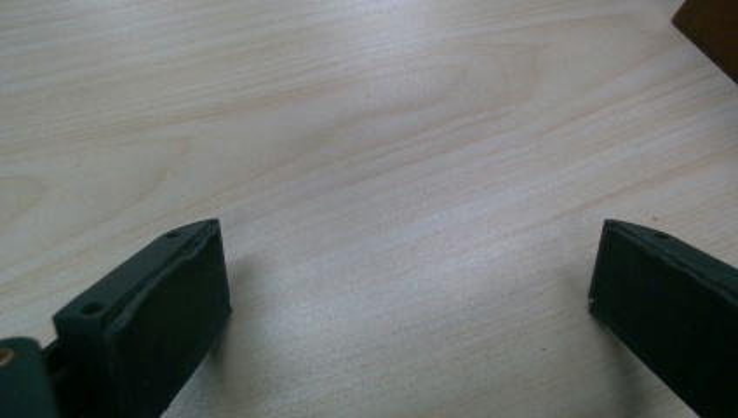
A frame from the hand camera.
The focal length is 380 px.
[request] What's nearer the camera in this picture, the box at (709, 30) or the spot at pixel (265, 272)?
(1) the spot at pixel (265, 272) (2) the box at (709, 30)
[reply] 1
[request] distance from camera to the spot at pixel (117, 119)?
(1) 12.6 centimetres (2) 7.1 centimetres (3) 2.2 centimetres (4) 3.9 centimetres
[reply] 1
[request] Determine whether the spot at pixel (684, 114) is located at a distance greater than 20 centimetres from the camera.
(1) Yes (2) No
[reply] 2
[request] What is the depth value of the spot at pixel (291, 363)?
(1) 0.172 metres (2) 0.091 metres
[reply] 2
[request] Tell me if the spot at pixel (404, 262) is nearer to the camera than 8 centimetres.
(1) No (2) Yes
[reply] 1
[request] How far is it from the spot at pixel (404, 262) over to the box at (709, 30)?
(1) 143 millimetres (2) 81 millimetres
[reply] 1
